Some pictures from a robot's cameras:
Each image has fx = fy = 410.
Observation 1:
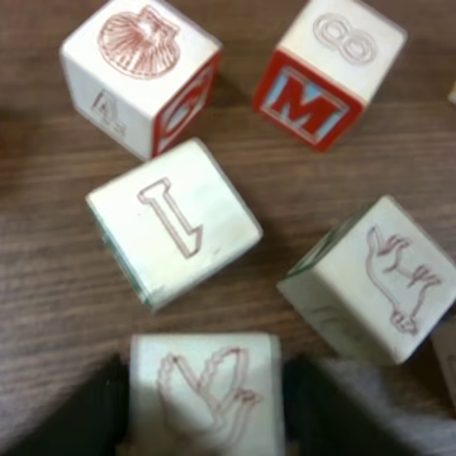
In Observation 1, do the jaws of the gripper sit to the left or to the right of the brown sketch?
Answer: left
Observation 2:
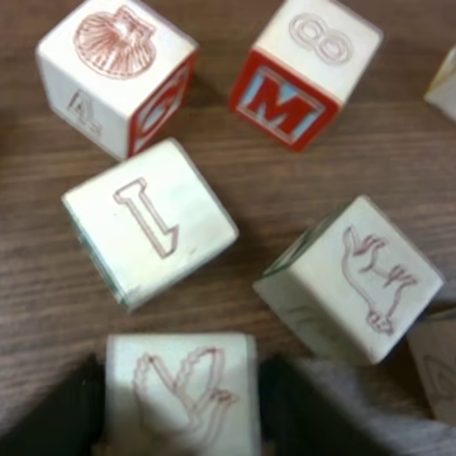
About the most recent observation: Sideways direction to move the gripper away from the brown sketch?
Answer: left
